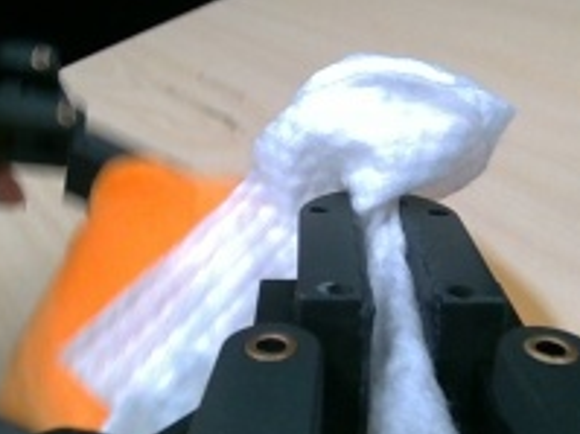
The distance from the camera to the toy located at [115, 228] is 140 mm.
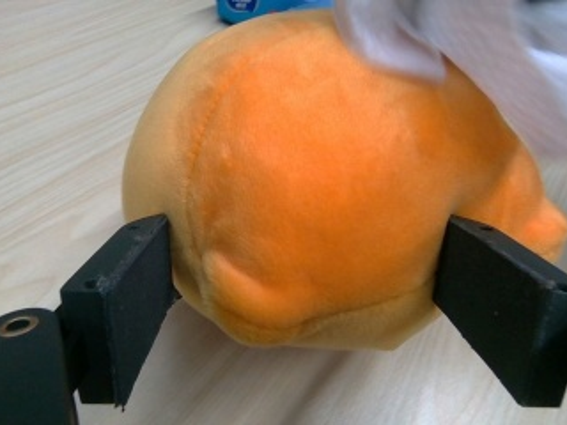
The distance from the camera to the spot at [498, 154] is 94 mm.
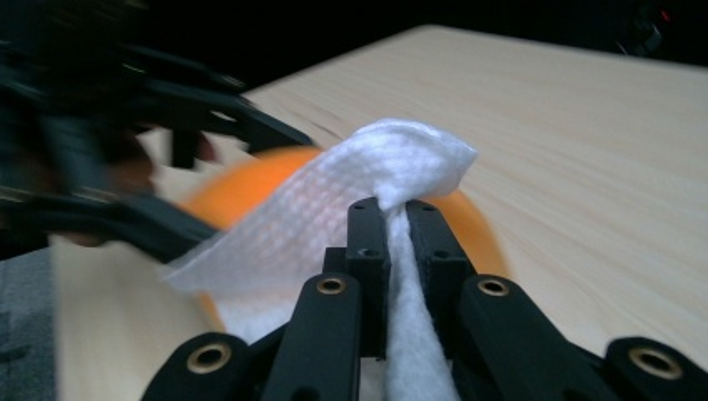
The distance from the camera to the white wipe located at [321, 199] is 118 mm.
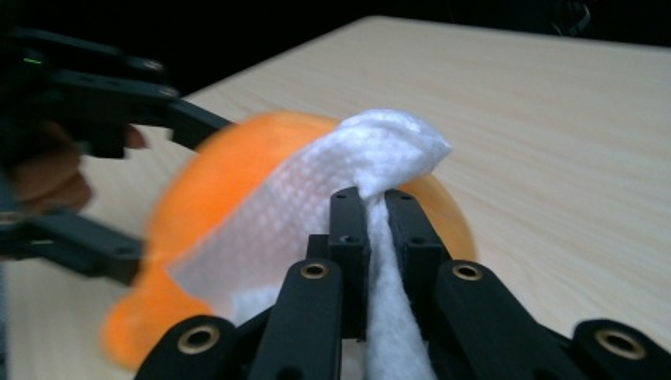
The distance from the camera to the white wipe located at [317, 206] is 118 mm.
